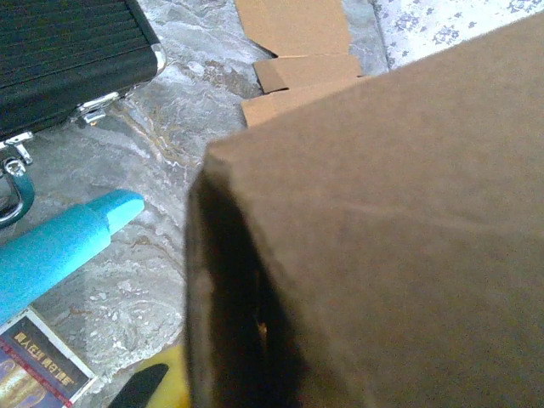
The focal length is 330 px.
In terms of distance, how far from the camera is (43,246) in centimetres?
17.6

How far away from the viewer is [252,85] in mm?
359

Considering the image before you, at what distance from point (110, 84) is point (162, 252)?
12.9cm

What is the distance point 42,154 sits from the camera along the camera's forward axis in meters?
0.206

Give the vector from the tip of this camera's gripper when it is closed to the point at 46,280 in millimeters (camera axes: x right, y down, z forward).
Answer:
(-125, 6, 85)

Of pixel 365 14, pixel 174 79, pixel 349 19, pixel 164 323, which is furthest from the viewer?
pixel 365 14

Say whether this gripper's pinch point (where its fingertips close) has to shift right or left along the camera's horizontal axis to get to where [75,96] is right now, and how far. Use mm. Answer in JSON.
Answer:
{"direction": "left", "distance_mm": 105}

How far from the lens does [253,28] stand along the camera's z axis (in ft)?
1.219

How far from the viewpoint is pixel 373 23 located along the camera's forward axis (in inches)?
25.23

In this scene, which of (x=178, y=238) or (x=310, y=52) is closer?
(x=178, y=238)

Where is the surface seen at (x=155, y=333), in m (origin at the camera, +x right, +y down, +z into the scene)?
(-0.089, 0.096, 0.246)

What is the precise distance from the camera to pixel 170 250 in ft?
0.864

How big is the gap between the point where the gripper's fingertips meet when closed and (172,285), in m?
0.190

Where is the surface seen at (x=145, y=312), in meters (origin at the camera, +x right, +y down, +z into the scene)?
(-0.095, 0.079, 0.242)

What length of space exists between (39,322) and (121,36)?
0.164 m

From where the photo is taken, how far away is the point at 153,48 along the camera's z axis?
0.652 feet

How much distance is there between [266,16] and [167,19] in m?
0.147

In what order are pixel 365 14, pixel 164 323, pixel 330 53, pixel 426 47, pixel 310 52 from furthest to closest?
1. pixel 426 47
2. pixel 365 14
3. pixel 330 53
4. pixel 310 52
5. pixel 164 323

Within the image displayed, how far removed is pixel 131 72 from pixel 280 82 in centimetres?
23.1

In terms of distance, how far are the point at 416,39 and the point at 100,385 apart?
79.1 cm

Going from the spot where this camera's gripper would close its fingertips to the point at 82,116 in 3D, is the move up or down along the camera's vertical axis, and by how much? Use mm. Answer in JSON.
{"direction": "up", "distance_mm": 86}

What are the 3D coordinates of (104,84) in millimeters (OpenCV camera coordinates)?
(-94, -65, 180)

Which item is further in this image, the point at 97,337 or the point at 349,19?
the point at 349,19

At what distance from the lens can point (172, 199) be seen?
10.67 inches

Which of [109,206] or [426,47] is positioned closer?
[109,206]

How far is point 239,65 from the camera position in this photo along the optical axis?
34.8 centimetres

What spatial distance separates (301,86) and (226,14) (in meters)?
0.126
